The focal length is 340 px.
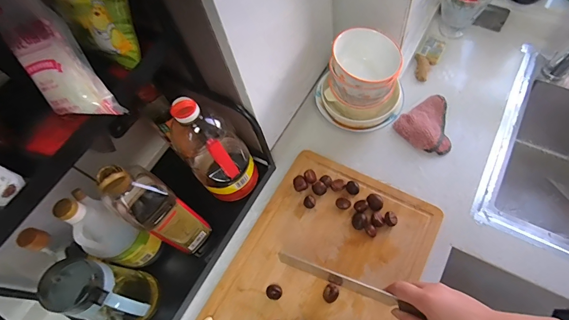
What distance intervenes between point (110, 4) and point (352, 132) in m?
0.451

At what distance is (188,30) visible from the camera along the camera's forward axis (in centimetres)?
46.5

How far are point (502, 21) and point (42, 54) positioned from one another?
2.949ft

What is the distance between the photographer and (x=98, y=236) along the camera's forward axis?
0.505 m

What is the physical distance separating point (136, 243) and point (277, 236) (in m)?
0.232

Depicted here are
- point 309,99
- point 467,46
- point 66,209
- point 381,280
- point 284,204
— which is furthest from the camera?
point 467,46

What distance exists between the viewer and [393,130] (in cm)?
68.6

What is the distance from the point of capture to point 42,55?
1.239 ft

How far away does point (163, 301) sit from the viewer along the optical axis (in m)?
0.629

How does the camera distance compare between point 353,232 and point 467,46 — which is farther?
point 467,46

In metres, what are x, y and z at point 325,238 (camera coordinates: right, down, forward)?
(0.075, 0.142, 0.593)

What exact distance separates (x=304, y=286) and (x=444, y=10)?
67.0cm

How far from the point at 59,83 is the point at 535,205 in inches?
37.83

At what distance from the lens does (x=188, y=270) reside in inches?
27.68

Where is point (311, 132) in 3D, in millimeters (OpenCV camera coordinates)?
(61, -58, 706)

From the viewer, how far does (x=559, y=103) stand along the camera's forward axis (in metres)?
0.735

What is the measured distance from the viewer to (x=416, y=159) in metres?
0.654

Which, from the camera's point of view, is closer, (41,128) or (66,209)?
(41,128)

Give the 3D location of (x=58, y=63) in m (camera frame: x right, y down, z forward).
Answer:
(-0.229, -0.098, 0.373)

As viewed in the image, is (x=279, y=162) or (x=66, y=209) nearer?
(x=66, y=209)

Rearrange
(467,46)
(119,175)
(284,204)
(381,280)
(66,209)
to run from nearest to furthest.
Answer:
(119,175) → (66,209) → (381,280) → (284,204) → (467,46)

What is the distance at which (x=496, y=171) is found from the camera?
2.011 feet

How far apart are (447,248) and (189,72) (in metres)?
0.513
